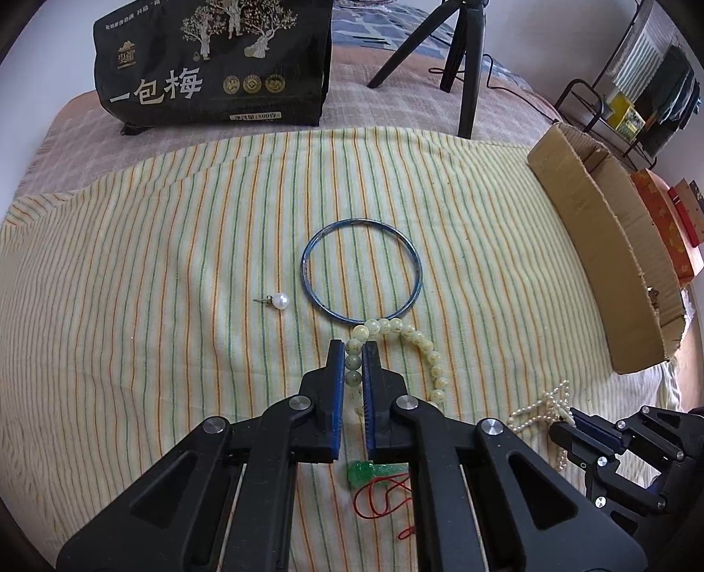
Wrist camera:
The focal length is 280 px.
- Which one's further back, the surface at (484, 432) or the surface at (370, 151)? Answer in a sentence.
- The surface at (370, 151) lies farther out.
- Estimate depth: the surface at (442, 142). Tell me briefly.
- Estimated at 22.2 cm.
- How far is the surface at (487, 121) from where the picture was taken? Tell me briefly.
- 27.2 cm, roughly.
